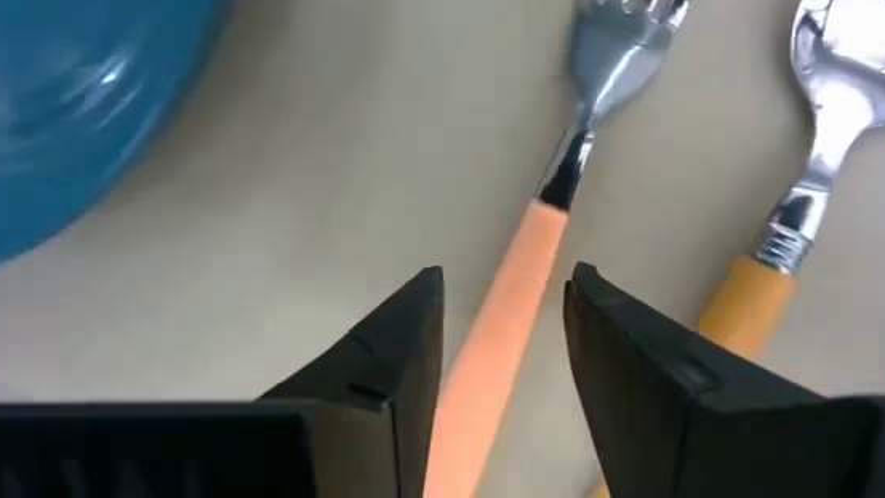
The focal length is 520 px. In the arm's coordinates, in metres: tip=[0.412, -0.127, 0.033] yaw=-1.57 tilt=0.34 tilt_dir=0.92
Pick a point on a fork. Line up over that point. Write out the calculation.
Fork: at (573, 162)
Going straight down, the gripper lands at: (532, 274)
Gap right in the image ~ 0.009 m
Gap up in the image ~ 0.028 m
Image right, in the arm's axes = (cos(yaw), sin(yaw)) = (cos(-1.57), sin(-1.57)) = (0.001, -1.000)
Image up, in the arm's axes = (-sin(yaw), cos(yaw)) = (1.000, 0.001)
Move = gap right * image right + gap up * image up = 0.009 * (0.001, -1.000) + 0.028 * (1.000, 0.001) = (0.028, -0.009) m
Goal = tip + move = (0.412, -0.127) + (0.028, -0.009) = (0.440, -0.136) m
Length of the move = sqrt(0.028**2 + (-0.009)**2) = 0.029 m
Lined up to begin with (within 0.02 m)? 0.029 >= 0.02, so no
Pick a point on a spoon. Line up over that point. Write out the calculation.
Spoon: at (853, 52)
Going straight down, the gripper lands at: (532, 274)
Gap right in the image ~ 0.067 m
Gap up in the image ~ 0.052 m
Image right, in the arm's axes = (cos(yaw), sin(yaw)) = (cos(-1.57), sin(-1.57)) = (0.001, -1.000)
Image up, in the arm's axes = (-sin(yaw), cos(yaw)) = (1.000, 0.001)
Move = gap right * image right + gap up * image up = 0.067 * (0.001, -1.000) + 0.052 * (1.000, 0.001) = (0.052, -0.067) m
Goal = tip + move = (0.412, -0.127) + (0.052, -0.067) = (0.464, -0.194) m
Length of the move = sqrt(0.052**2 + (-0.067)**2) = 0.085 m
Lined up to begin with (within 0.02 m)? 0.085 >= 0.02, so no
